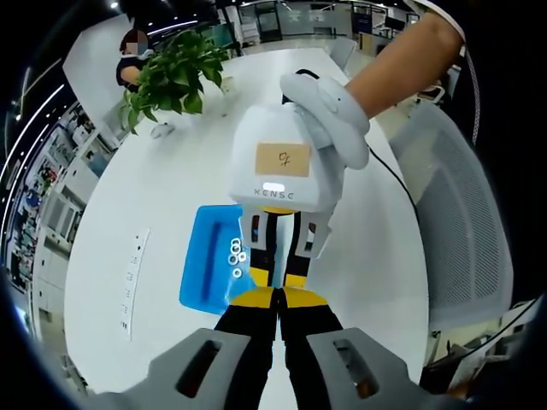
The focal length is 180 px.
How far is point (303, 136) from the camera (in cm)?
8.1
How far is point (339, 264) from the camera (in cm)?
25.8
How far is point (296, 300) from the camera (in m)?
0.085
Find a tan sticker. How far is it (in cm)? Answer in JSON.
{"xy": [287, 160], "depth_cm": 8.2}
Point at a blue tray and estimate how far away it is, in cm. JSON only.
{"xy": [209, 285], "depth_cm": 26.5}
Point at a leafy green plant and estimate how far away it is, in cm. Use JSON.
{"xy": [169, 81], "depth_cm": 32.9}
